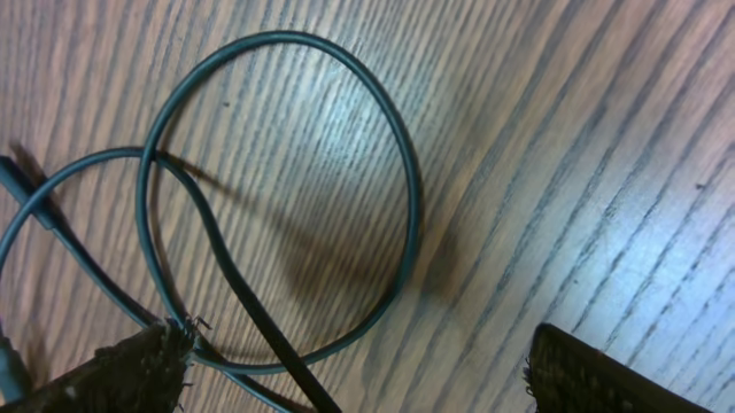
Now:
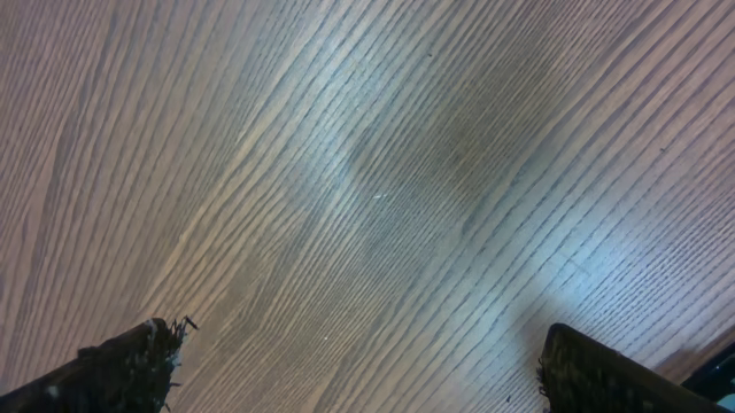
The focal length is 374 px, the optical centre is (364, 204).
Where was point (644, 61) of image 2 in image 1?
[615, 22]
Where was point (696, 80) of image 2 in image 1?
out of view
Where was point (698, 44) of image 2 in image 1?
out of view
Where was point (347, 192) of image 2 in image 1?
hidden
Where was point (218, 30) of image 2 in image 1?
out of view
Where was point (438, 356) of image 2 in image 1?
out of view
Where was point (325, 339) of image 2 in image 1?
out of view
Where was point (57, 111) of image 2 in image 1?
out of view
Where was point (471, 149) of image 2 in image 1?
[338, 246]
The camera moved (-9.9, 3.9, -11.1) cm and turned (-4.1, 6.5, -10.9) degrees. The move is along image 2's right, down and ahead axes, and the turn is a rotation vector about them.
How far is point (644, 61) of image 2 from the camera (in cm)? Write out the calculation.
In image 1: (615, 22)
Lens distortion: small
Without the rotation = (615, 22) rotated by (4.1, -6.5, 10.9) degrees = (595, 48)
Parallax in x = 595 - 644 = -49 px
Pixels from centre = 595 - 364 = 231 px
Depth = (focal length * move right - pixels from centre * move ahead) / parallax = (374 * (-9.9) - 231 * (-11.1)) / (-49) = (-3702.6 - (-2564.1)) / (-49) = -1138.5 / (-49) = 23.2 cm
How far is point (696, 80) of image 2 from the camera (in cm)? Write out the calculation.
In image 1: out of view, so can't triangulate
Depth ≈ 22.3 cm
